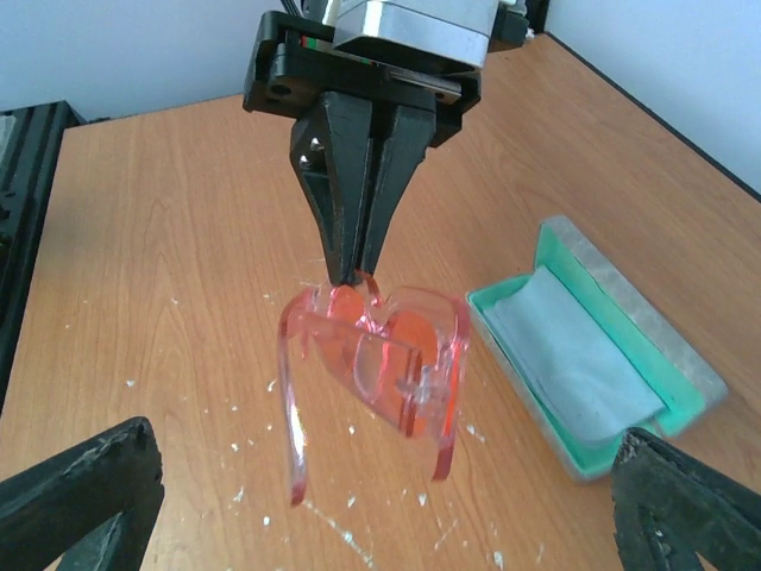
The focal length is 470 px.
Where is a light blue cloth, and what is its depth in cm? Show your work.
Position in the image: (571, 345)
Endpoints: (534, 393), (604, 334)
Size in the image = √((604 - 534)² + (393 - 334)²) = 92 px
Actual size ≈ 6.7 cm
Distance = focal length × actual size / size in the image = 470 × 6.7 / 92 = 34.2 cm
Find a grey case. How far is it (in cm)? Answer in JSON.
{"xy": [672, 350], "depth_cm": 26.9}
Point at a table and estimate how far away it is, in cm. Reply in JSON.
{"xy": [156, 238], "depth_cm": 46.9}
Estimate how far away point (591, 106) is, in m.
0.578
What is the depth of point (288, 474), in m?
0.317
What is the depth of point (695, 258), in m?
0.417
